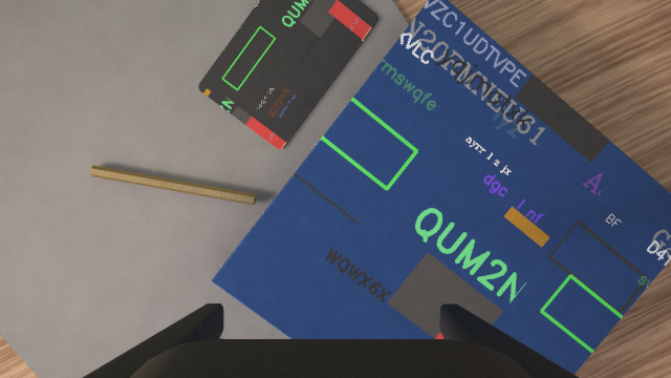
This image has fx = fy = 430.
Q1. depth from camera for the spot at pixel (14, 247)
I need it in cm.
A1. roughly 22 cm

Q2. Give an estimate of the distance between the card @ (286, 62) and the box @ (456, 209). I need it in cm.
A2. roughly 11 cm

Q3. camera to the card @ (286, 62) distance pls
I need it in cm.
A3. roughly 22 cm

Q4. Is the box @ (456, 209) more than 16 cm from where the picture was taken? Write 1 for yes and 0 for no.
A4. 1

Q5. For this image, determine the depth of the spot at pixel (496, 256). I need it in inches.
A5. roughly 8 in

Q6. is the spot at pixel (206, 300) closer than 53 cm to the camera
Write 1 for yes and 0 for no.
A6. 1

